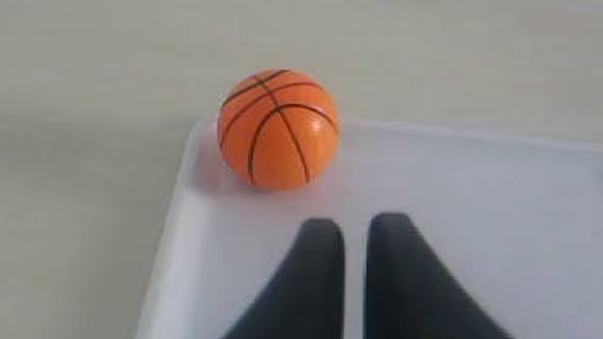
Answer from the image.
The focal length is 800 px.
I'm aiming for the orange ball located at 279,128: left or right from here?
Left

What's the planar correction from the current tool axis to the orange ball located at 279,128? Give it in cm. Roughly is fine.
Left 4cm and down 7cm

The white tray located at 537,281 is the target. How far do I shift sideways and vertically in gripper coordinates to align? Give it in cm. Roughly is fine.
Right 8cm and down 14cm

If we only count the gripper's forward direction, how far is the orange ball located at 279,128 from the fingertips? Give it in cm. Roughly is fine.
Approximately 24cm

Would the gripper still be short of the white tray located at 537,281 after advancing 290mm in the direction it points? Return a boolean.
False

